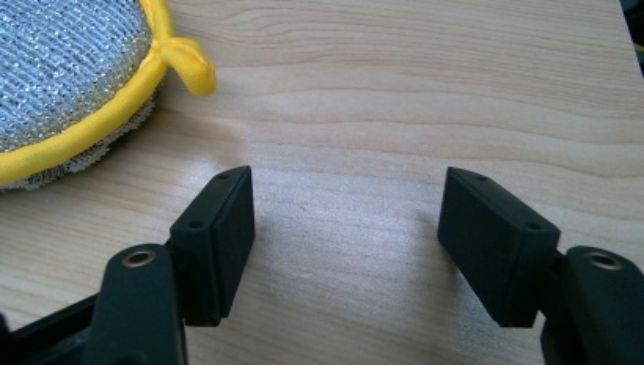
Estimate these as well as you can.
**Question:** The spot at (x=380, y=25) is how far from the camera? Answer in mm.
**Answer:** The depth is 158 millimeters.

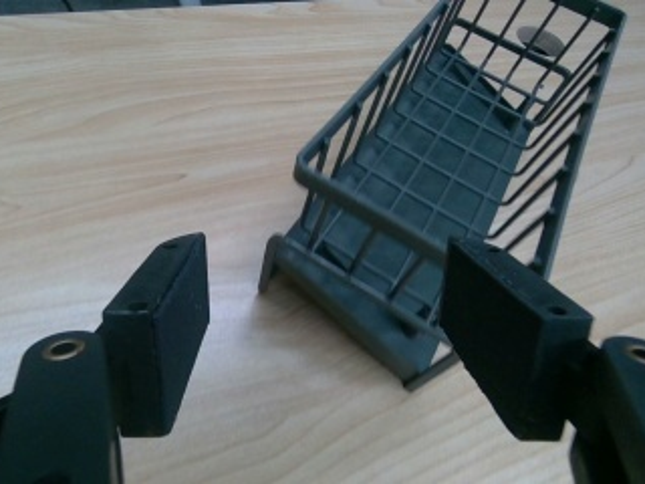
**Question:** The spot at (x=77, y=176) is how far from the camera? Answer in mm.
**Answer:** The depth is 246 millimeters.

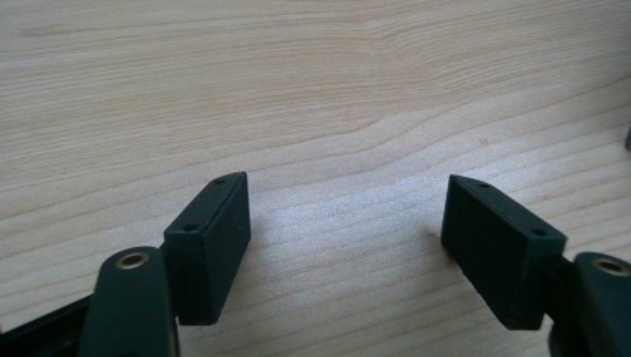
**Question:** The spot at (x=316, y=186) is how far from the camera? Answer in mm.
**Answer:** The depth is 119 millimeters.

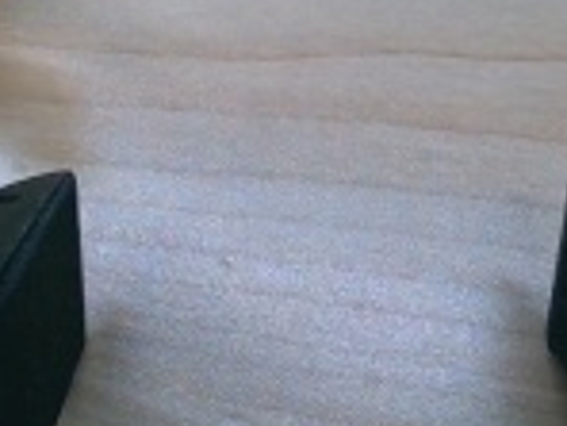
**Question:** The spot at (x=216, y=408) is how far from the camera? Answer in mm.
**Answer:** The depth is 108 millimeters.

